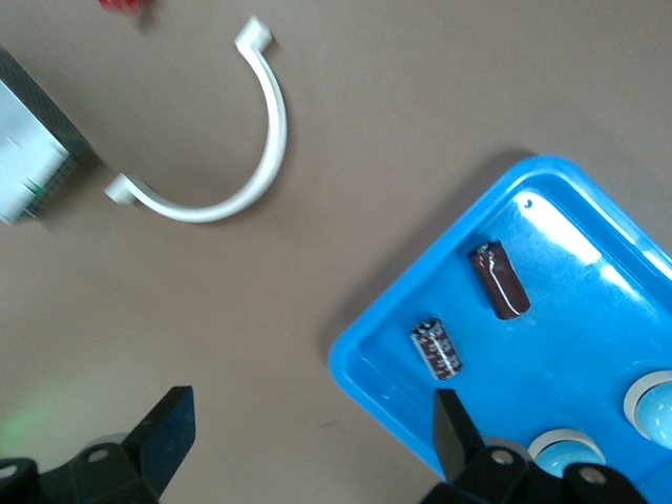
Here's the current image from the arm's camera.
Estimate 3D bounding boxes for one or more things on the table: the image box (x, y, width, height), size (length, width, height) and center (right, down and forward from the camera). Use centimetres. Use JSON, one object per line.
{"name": "white curved plastic handle", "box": [105, 17, 183, 206], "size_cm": [19.5, 10.0, 2.6], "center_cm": [-9.8, -8.4, 35.0]}

